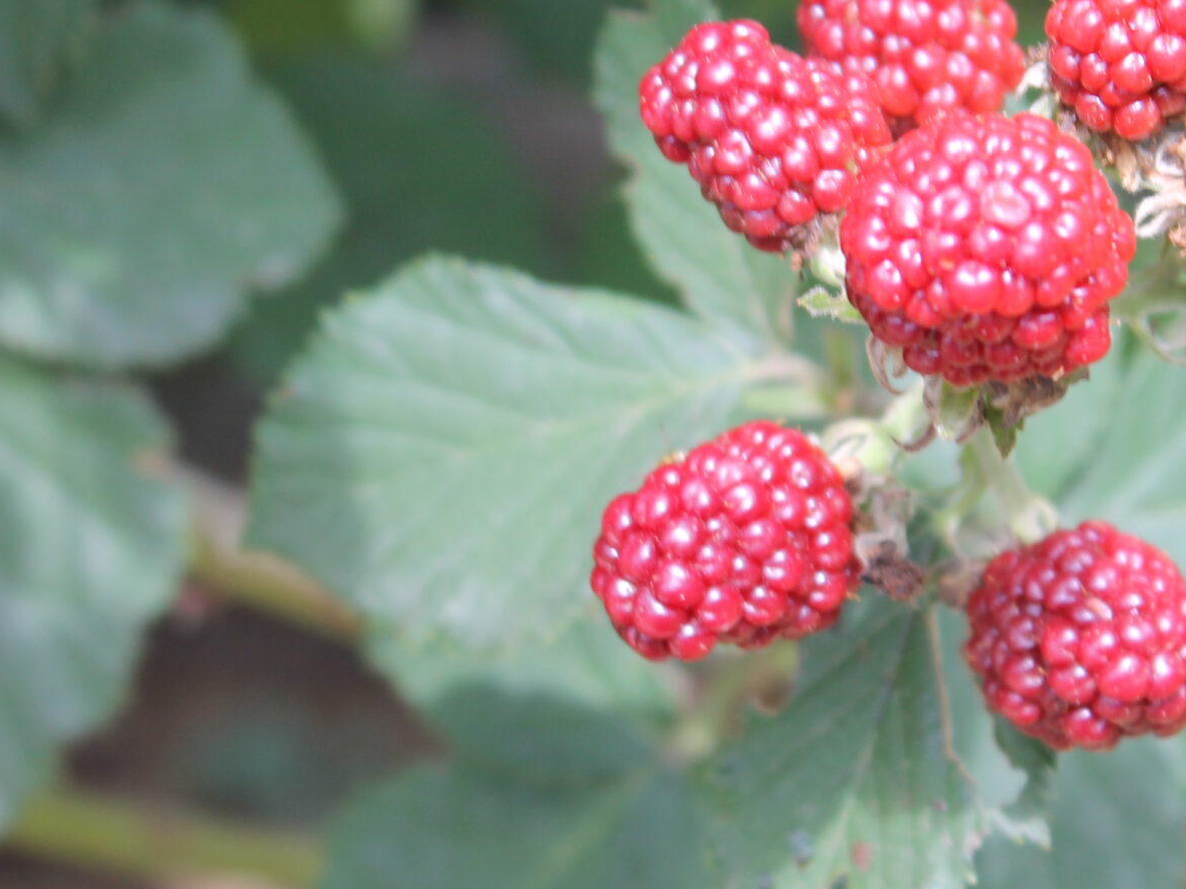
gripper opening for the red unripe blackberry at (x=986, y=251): 1.6 cm
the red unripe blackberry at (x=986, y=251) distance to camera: 16.7 cm
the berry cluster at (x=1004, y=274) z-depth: 16.7 cm
